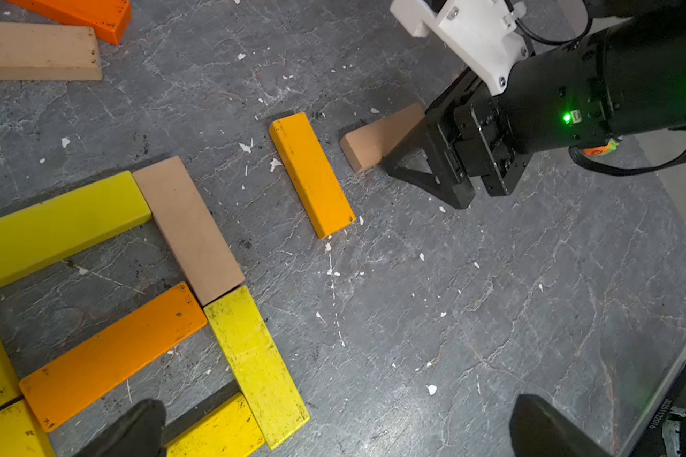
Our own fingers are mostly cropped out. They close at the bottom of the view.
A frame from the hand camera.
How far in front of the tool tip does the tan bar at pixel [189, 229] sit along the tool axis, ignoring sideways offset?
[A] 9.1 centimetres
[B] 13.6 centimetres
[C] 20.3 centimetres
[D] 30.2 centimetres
B
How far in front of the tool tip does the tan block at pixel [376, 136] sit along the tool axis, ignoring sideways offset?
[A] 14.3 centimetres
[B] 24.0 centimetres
B
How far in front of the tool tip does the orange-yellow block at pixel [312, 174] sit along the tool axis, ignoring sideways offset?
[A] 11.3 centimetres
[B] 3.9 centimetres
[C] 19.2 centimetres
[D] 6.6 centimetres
C
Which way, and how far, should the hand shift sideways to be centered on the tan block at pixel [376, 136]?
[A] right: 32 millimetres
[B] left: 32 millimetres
A
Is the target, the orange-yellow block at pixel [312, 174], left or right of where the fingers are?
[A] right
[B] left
B
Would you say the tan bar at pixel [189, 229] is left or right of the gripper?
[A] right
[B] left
B
